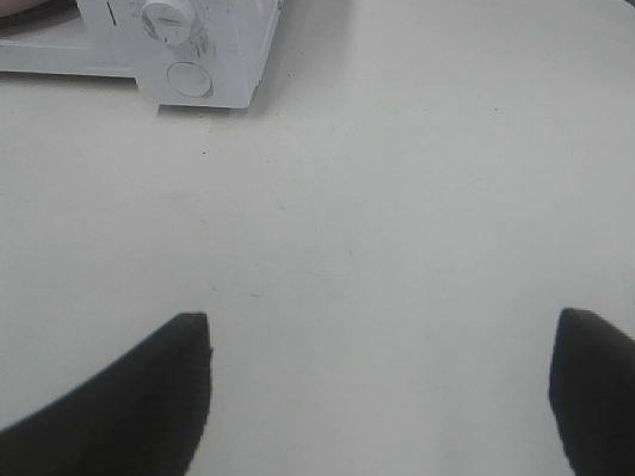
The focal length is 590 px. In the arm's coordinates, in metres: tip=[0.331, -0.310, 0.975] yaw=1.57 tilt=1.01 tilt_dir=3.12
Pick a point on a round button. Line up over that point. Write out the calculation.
Round button: at (189, 79)
Where the gripper would land: below the picture
Error right in the picture ≈ -0.146 m
Error up in the picture ≈ 0.333 m
Picture right, in the arm's axes = (cos(yaw), sin(yaw)) = (cos(1.57), sin(1.57)) = (0.001, 1.000)
Picture up, in the arm's axes = (-sin(yaw), cos(yaw)) = (-1.000, 0.001)
Move = error right * picture right + error up * picture up = -0.146 * (0.001, 1.000) + 0.333 * (-1.000, 0.001) = (-0.333, -0.146) m
Target = tip + move = (0.331, -0.310) + (-0.333, -0.146) = (-0.002, -0.456) m
Length of the move = sqrt((-0.333)^2 + (-0.146)^2) = 0.364 m
Lined up before the move (within 0.02 m)? 0.364 >= 0.02, so no
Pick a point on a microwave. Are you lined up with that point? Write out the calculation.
Microwave: at (168, 12)
Where the gripper would land: below the picture
Error right in the picture ≈ -0.143 m
Error up in the picture ≈ 0.323 m
Picture right, in the arm's axes = (cos(yaw), sin(yaw)) = (cos(1.57), sin(1.57)) = (0.001, 1.000)
Picture up, in the arm's axes = (-sin(yaw), cos(yaw)) = (-1.000, 0.001)
Move = error right * picture right + error up * picture up = -0.143 * (0.001, 1.000) + 0.323 * (-1.000, 0.001) = (-0.323, -0.143) m
Target = tip + move = (0.331, -0.310) + (-0.323, -0.143) = (0.008, -0.453) m
Length of the move = sqrt((-0.323)^2 + (-0.143)^2) = 0.353 m
Lined up (within 0.02 m)? 0.353 >= 0.02, so no
